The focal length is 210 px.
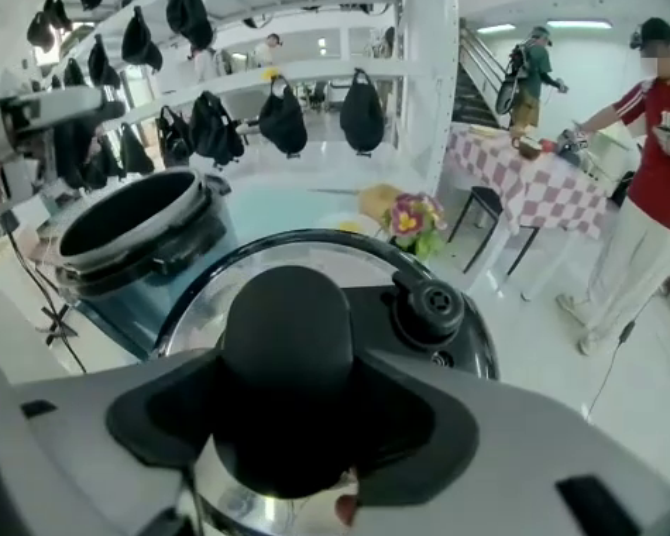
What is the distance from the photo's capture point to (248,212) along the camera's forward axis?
0.563m

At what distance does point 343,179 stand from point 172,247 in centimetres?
72.8

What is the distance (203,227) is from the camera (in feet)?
0.610

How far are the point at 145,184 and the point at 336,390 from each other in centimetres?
36.8

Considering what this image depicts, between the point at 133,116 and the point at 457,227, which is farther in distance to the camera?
the point at 457,227

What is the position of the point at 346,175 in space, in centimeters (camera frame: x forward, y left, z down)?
(81.1, -5.4, -36.8)

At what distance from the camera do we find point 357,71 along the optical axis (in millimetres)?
507

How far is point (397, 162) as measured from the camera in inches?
37.22

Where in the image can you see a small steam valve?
[430,308]

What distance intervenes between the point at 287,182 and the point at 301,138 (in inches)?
7.25

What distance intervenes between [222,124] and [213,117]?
0.046 m

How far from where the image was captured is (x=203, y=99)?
20.17 inches

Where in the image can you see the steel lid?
[473, 353]

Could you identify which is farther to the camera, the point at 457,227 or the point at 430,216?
the point at 457,227

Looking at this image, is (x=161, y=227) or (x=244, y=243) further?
(x=244, y=243)

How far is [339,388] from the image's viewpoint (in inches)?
3.60

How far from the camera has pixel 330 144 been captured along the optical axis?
1.145m

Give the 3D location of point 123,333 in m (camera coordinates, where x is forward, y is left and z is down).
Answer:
(0.173, 0.244, 0.087)

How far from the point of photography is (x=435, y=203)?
0.313 metres
